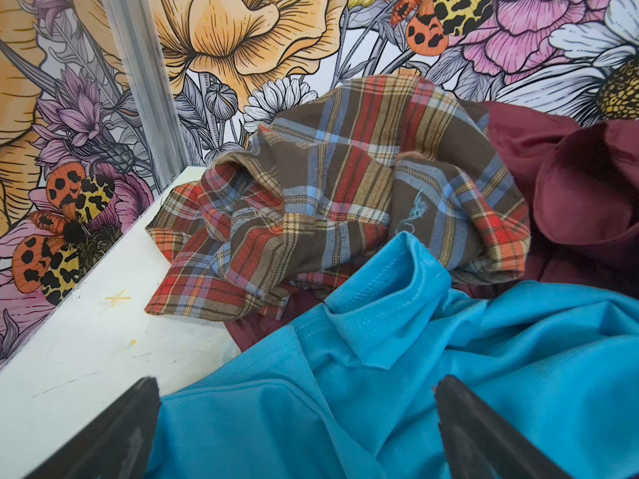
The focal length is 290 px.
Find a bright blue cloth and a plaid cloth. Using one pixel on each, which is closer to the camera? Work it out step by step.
Bright blue cloth: at (313, 416), depth ≈ 15.8 cm
Plaid cloth: at (247, 229), depth ≈ 19.4 cm
Depths: 15.8 < 19.4
Closer: bright blue cloth
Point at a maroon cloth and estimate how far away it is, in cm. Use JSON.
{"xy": [615, 183], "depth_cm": 18.2}
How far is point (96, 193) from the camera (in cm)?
35.9
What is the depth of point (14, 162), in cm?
26.5
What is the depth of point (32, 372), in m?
0.214
